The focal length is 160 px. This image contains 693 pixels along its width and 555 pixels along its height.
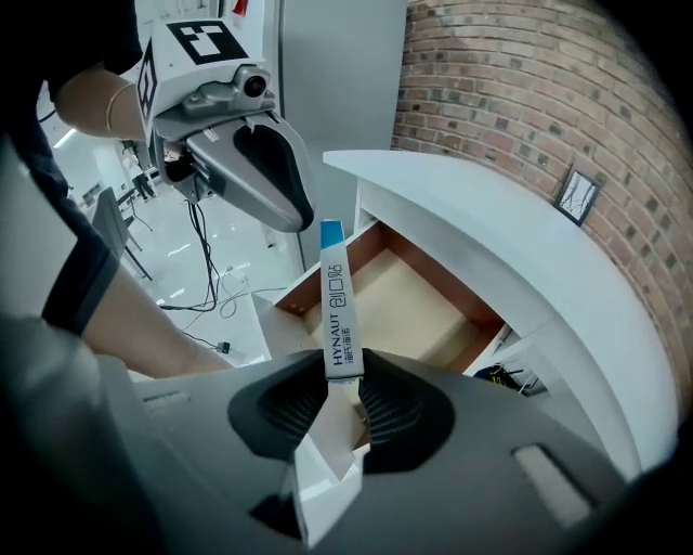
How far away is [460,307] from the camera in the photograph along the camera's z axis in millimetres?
269

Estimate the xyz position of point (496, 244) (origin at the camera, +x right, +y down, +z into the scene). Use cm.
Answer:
(9.7, -1.8, 8.3)

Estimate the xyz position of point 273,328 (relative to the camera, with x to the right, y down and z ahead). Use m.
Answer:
(-0.121, 0.095, 0.251)

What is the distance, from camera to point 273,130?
0.357 feet

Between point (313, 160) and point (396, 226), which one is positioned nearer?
point (396, 226)

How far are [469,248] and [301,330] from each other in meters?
0.331

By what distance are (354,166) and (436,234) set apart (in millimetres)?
126

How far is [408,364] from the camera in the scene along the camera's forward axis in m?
0.075

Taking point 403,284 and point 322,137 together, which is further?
point 322,137

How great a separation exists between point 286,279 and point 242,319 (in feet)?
1.164

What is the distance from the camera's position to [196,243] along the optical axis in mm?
997

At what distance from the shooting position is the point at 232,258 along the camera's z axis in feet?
3.518

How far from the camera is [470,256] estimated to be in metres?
0.153

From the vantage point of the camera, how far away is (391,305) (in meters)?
0.337

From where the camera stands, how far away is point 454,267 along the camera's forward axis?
0.582ft

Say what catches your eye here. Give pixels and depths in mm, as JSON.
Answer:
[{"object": "slim flat white carton", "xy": [338, 314], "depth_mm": 109}]

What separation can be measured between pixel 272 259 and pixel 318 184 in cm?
69.6

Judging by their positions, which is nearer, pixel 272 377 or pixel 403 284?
pixel 272 377
